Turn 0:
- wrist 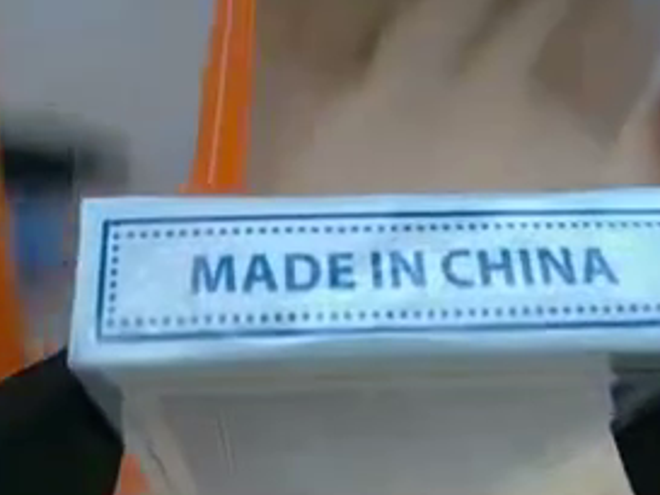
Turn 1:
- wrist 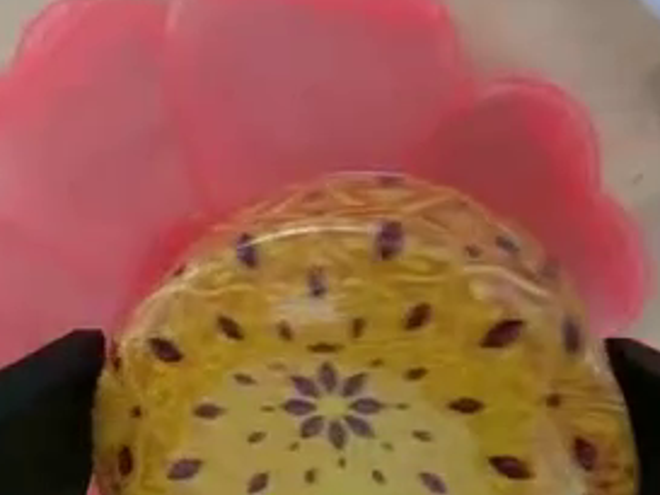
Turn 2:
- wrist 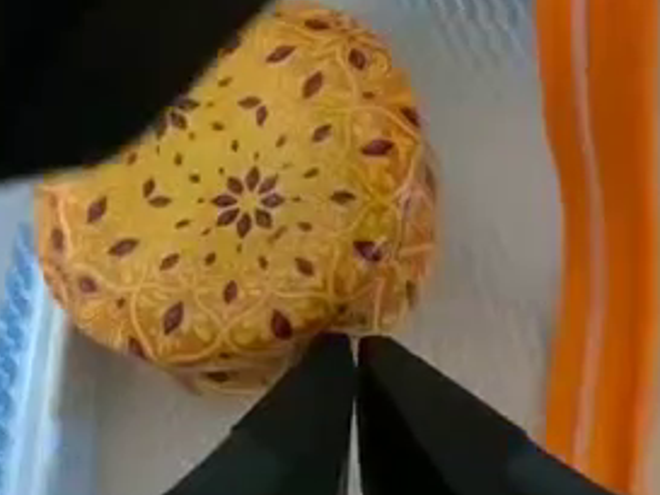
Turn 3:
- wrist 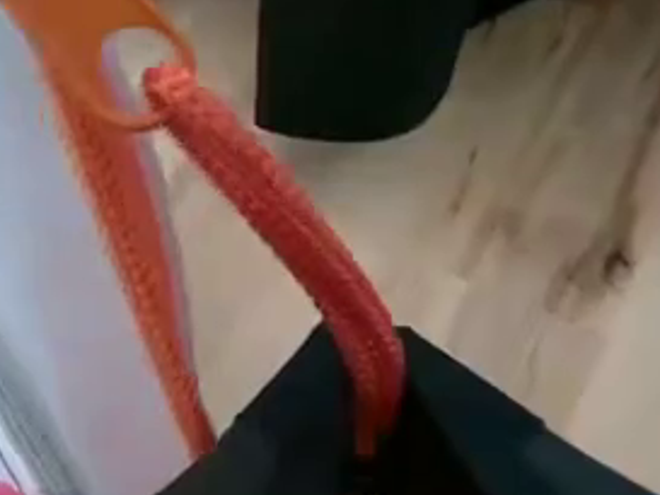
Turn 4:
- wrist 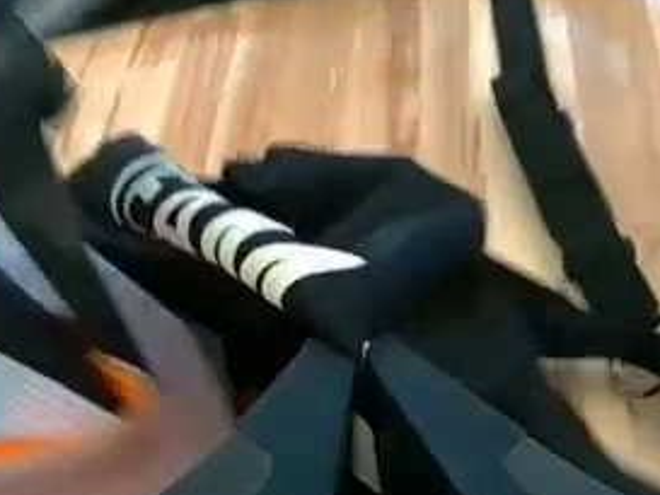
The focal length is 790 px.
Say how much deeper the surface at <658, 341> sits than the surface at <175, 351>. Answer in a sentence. The gap is 5.8in.
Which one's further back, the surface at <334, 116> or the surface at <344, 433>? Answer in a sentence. I think the surface at <334, 116>.
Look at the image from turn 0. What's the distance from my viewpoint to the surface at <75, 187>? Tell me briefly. Close to 9.2in.
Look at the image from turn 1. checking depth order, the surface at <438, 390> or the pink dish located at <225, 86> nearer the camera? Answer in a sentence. The surface at <438, 390> is in front.
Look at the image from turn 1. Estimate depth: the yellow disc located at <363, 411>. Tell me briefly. Somewhere near 3.2in.
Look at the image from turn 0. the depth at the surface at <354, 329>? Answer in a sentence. It's about 3.0in away.
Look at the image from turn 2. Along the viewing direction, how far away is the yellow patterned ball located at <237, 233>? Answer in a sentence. The yellow patterned ball located at <237, 233> sits about 4.2in away.
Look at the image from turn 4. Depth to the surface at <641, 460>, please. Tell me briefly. About 12.2in.
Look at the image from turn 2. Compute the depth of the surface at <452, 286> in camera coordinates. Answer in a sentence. It's roughly 6.0in from the lens.
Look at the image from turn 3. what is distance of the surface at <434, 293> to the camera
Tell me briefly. Roughly 8.7in from the viewpoint.
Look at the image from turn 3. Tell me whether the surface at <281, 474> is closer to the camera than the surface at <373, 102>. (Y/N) Y
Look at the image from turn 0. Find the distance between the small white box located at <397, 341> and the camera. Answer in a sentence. I'd say 3.0in.
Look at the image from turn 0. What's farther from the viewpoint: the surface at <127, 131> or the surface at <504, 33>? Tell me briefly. The surface at <504, 33>.
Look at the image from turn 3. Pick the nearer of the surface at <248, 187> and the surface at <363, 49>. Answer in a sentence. The surface at <248, 187> is closer to the camera.
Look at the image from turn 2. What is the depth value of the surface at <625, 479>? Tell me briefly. Close to 5.2in.
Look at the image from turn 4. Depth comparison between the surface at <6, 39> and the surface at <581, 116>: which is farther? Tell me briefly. Farther: the surface at <581, 116>
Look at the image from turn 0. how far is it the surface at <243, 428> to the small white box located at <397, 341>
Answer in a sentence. That's roughly 1.0in.
